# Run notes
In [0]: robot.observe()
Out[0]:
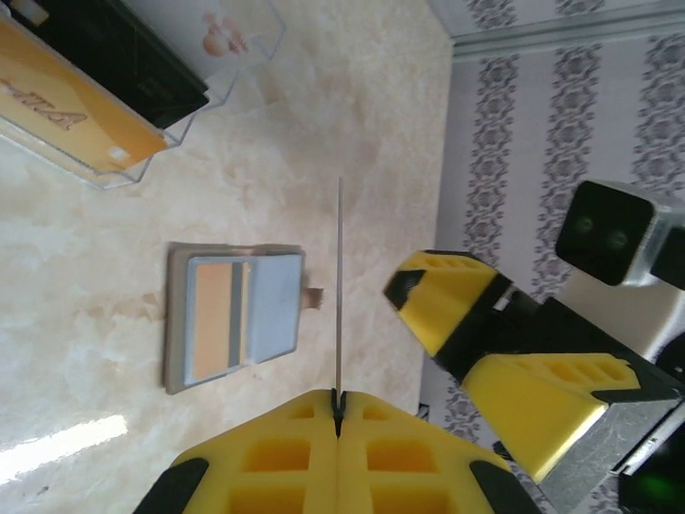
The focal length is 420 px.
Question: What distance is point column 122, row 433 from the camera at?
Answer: 274 mm

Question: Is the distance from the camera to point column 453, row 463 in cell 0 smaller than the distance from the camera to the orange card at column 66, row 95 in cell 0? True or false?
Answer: true

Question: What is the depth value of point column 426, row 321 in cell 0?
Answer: 213 mm

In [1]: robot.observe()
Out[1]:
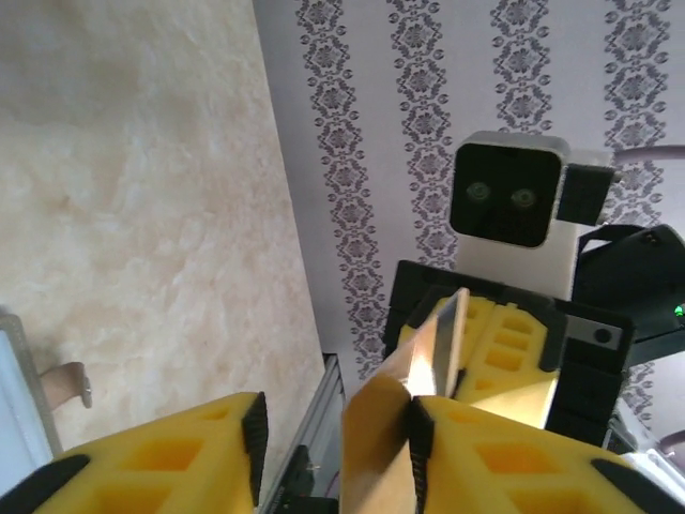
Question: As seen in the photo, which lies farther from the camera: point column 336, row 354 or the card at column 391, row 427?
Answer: point column 336, row 354

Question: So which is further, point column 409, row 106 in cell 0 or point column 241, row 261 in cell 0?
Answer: point column 409, row 106 in cell 0

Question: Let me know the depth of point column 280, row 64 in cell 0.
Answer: 371 mm

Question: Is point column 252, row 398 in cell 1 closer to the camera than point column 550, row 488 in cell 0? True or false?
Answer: true

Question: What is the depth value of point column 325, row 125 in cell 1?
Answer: 650 mm

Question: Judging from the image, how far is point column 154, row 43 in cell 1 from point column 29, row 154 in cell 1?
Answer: 171 mm

